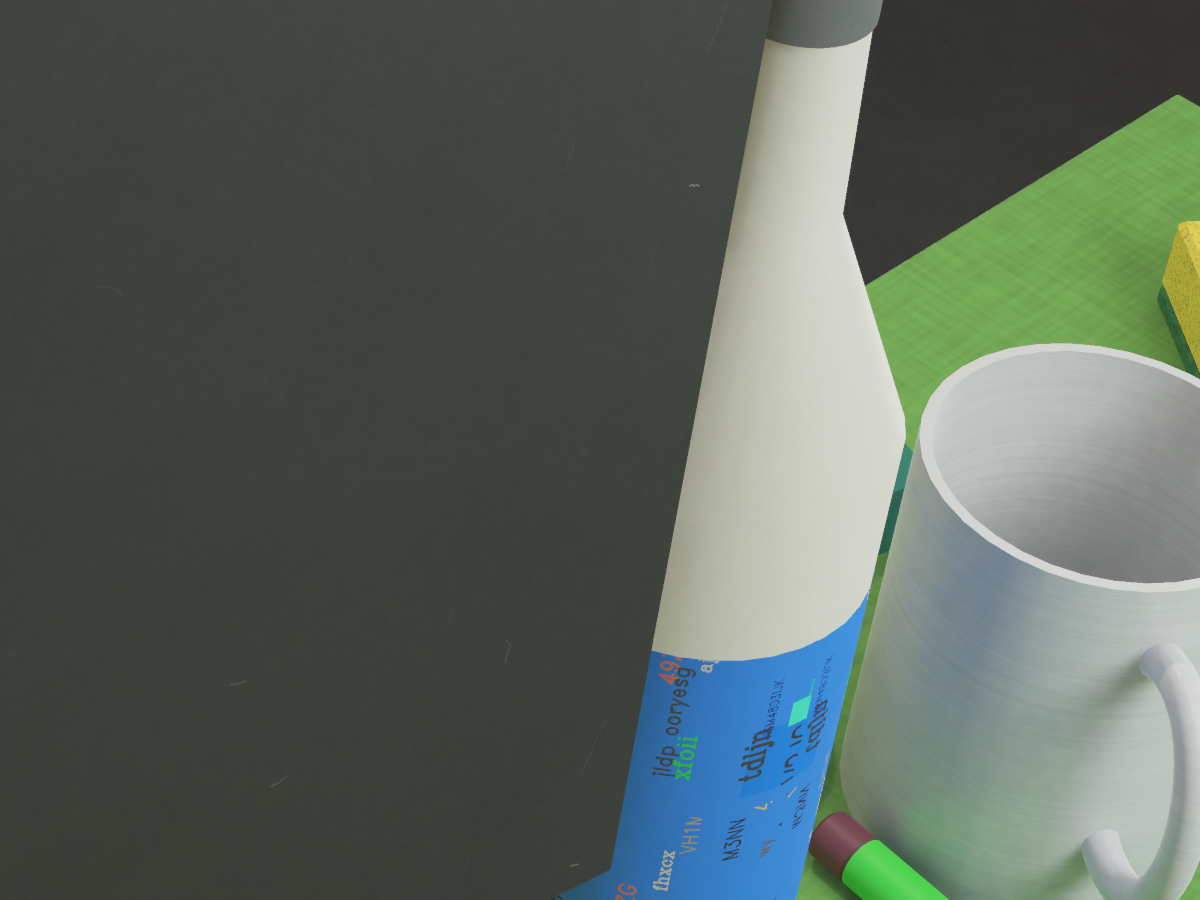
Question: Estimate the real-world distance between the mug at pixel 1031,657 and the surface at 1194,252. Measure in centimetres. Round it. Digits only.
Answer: 27

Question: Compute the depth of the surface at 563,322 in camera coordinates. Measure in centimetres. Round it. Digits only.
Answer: 56

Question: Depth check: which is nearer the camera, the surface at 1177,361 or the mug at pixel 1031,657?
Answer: mug at pixel 1031,657

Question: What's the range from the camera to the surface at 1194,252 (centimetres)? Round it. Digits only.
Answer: 104

